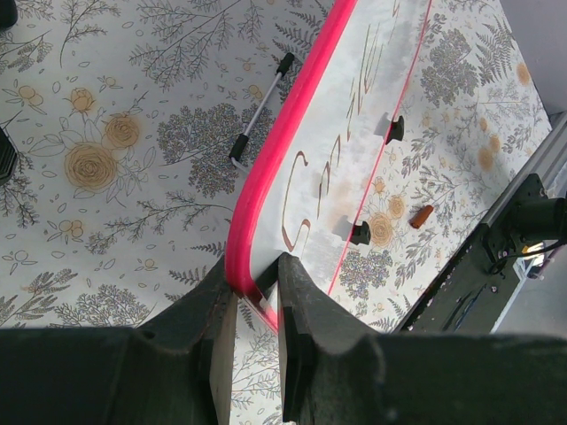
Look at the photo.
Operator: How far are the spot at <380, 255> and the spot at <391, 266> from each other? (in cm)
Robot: 2.3 centimetres
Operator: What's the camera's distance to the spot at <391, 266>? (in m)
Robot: 0.474 metres
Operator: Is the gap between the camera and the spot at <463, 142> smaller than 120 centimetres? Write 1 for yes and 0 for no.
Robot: 1
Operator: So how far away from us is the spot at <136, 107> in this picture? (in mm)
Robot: 328 millimetres
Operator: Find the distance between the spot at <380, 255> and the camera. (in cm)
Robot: 46.6 centimetres
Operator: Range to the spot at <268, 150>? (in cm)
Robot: 10.5 centimetres
